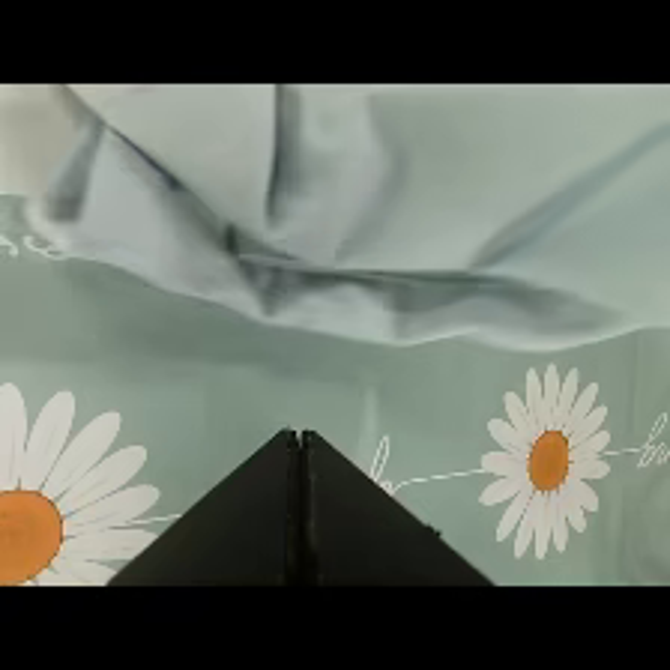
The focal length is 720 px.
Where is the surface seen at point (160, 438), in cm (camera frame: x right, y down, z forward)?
(-6.5, 3.9, 30.9)

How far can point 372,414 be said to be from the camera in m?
0.369

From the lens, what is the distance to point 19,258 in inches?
10.80

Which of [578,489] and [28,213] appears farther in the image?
[578,489]

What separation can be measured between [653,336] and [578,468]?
11.1 cm

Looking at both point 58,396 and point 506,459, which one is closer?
point 58,396

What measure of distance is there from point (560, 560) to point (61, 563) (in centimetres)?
31.1

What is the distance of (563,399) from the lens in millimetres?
447

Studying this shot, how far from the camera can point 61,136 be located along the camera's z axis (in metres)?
0.280

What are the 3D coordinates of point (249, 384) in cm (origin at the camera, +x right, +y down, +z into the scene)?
(-2.9, 1.7, 33.1)

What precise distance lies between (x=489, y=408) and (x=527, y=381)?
35 millimetres

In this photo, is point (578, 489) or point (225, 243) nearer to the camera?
point (225, 243)

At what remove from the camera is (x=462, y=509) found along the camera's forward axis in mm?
406

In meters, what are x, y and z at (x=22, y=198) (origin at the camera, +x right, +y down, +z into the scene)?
(-0.110, -0.056, 0.274)

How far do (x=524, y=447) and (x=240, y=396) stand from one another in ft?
0.636

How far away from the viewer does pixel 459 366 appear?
0.399m

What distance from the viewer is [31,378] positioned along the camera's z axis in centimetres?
27.9

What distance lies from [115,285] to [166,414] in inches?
2.33

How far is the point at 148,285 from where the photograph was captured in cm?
30.2

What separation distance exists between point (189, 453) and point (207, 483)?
0.017 meters

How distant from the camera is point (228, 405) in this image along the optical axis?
0.326 meters
